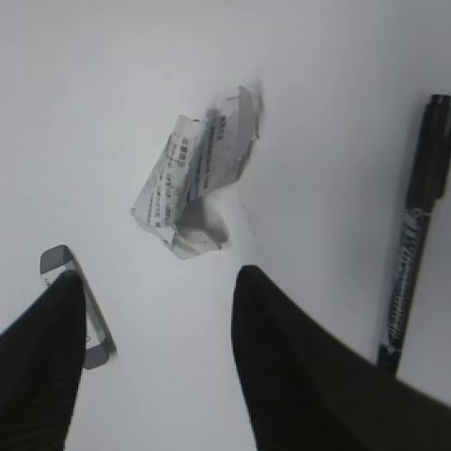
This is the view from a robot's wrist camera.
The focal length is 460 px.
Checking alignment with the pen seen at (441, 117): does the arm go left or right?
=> Right
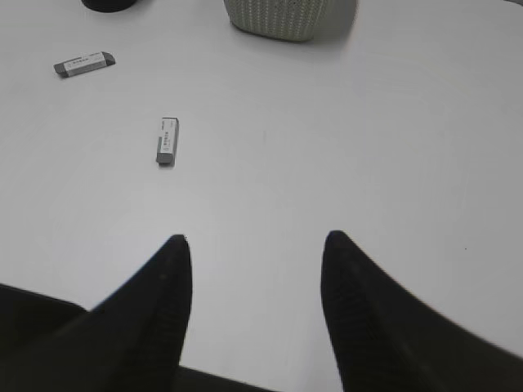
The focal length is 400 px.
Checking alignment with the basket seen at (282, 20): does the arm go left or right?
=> Right
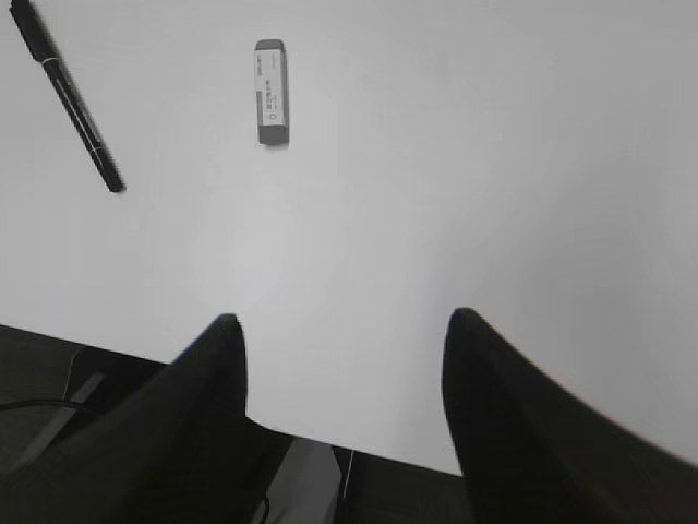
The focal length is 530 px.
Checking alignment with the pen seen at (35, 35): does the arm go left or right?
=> Left
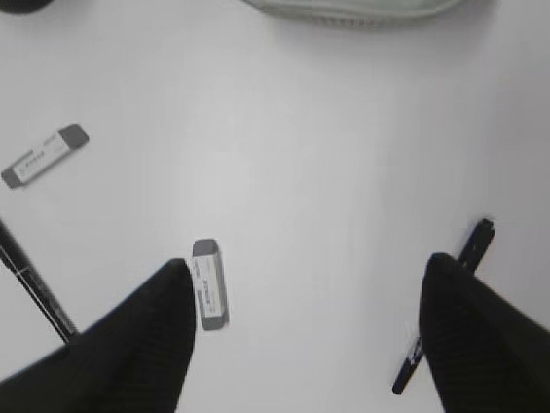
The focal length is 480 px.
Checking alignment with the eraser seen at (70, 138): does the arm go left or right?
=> Left
